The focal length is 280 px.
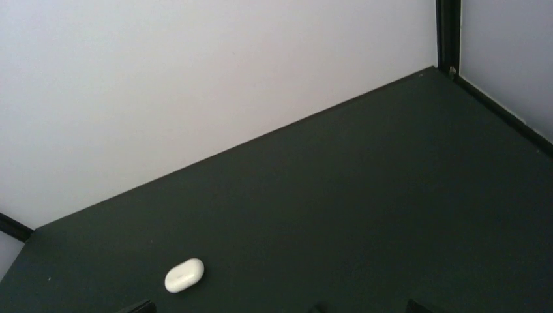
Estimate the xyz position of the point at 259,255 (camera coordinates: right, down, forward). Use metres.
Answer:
(-0.022, 0.149, 0.430)

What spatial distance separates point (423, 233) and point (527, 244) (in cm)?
10.0

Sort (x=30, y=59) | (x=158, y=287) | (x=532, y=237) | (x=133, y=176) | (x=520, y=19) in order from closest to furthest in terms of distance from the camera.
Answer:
(x=532, y=237) < (x=520, y=19) < (x=158, y=287) < (x=30, y=59) < (x=133, y=176)

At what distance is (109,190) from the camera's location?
744 millimetres

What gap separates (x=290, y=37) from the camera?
52.8 cm

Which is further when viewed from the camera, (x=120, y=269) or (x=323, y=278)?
(x=120, y=269)

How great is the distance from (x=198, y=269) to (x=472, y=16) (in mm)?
616

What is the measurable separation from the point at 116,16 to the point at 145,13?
4.9 cm

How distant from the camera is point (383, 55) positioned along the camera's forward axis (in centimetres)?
57.2

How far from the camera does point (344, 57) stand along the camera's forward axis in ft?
1.855

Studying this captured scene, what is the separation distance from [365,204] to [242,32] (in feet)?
1.207

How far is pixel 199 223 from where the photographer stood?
531 millimetres

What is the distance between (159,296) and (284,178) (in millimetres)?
285

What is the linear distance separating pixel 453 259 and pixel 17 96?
788 millimetres

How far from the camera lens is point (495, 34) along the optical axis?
437mm

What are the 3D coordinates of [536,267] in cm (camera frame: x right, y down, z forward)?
(26.9, 11.3, 28.6)

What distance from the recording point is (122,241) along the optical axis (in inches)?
23.18

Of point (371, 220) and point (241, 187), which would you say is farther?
point (241, 187)

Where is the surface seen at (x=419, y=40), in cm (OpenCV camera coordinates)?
(29.2, -23.4, 55.8)

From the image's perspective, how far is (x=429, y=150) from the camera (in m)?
0.439

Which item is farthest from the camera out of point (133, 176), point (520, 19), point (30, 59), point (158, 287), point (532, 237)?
point (133, 176)

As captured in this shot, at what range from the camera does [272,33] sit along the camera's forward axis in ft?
1.705

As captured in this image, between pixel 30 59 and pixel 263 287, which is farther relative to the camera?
pixel 30 59
